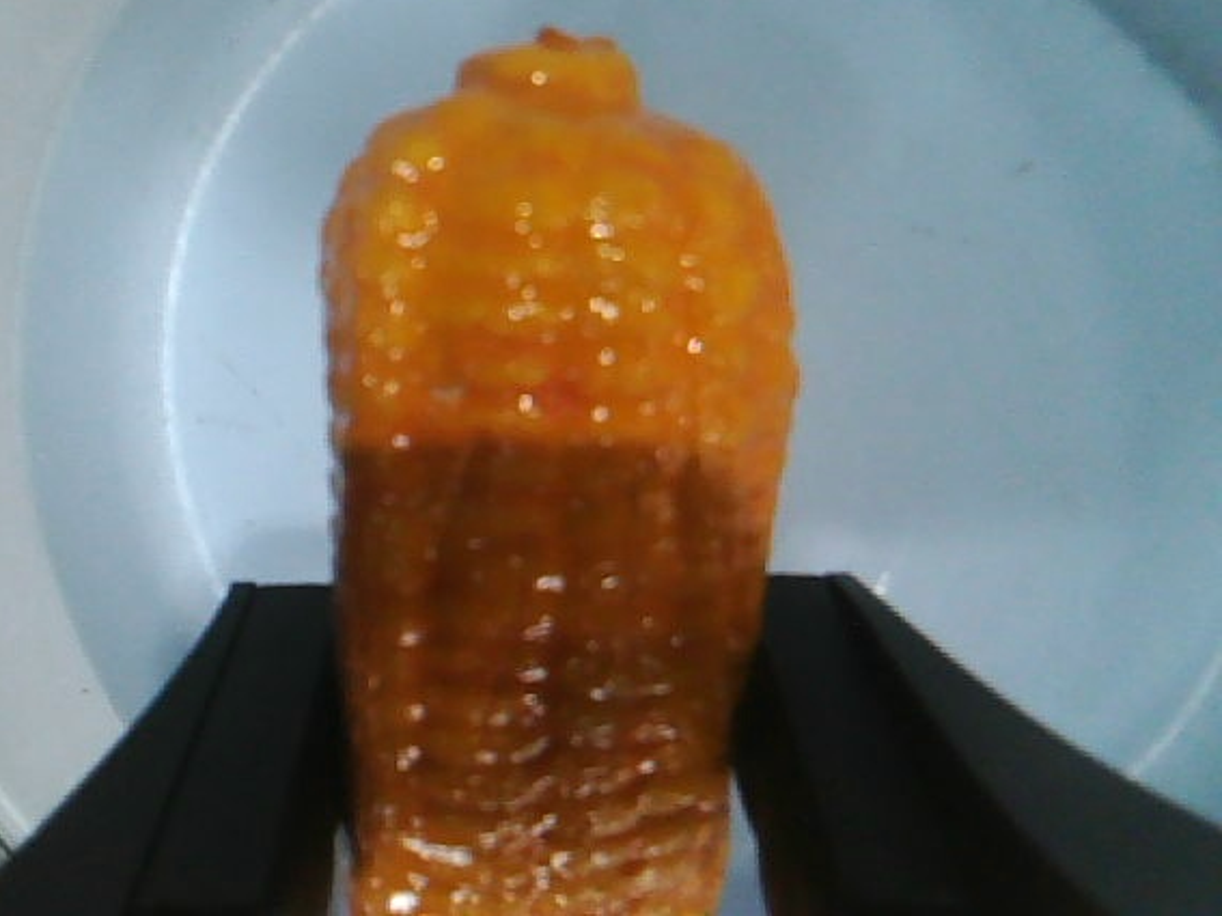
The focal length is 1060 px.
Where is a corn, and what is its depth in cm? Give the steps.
Position in the image: (559, 300)
Endpoints: (340, 484), (781, 464)
Apparent span = √((781 - 340)² + (484 - 464)²) = 441 px
Actual span ≈ 3.9 cm
Distance from the camera = focal length · actual span / apparent span = 1060 · 3.9 / 441 = 9.4 cm
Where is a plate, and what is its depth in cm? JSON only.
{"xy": [966, 85], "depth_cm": 12.9}
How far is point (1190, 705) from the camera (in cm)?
14.2
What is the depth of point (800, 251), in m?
0.14
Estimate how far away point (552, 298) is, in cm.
8.5
